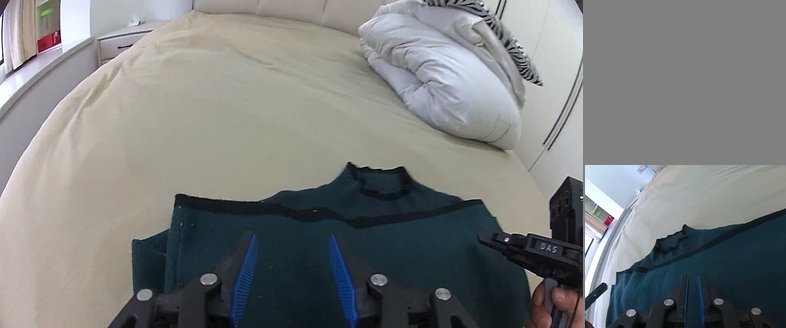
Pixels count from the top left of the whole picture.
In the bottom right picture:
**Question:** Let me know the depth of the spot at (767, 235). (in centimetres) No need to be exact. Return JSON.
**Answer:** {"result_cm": 14}

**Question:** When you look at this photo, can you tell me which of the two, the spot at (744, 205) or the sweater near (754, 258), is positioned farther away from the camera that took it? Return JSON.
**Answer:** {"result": "spot at (744, 205)"}

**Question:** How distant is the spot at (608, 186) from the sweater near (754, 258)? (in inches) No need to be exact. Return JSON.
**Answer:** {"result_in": 85}

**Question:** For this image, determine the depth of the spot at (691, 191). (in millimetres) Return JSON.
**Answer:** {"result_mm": 367}

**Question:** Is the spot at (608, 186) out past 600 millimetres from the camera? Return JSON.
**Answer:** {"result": true}

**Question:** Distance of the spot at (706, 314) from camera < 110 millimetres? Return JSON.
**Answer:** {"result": true}

